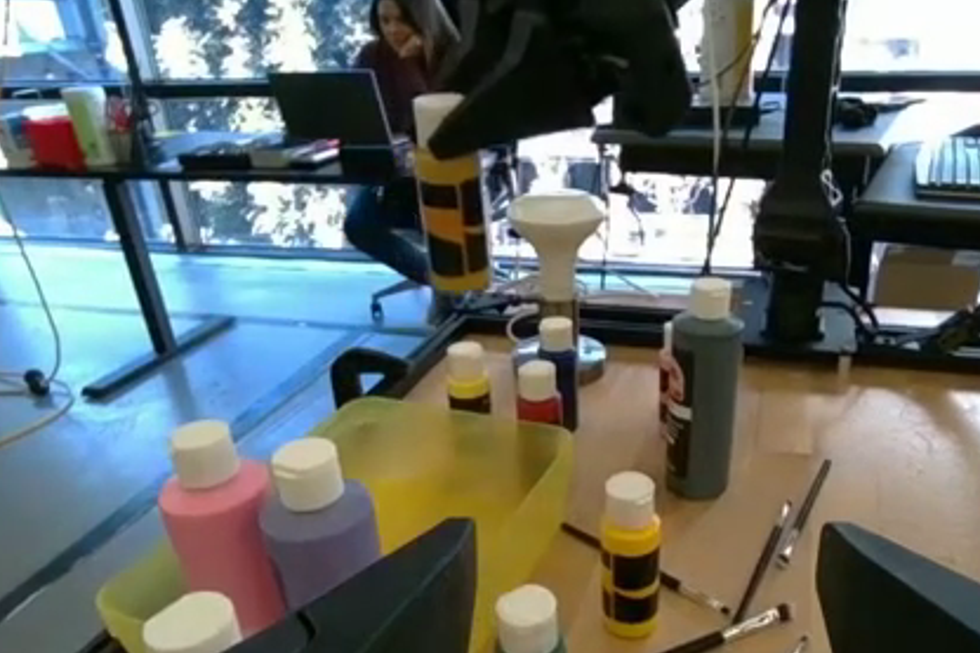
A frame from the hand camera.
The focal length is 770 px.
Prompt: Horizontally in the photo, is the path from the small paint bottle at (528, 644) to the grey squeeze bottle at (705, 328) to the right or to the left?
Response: right

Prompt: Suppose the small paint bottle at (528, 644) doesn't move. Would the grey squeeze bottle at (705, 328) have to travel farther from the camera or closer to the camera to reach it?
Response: closer

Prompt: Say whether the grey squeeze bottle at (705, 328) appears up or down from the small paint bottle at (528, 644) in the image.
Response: up

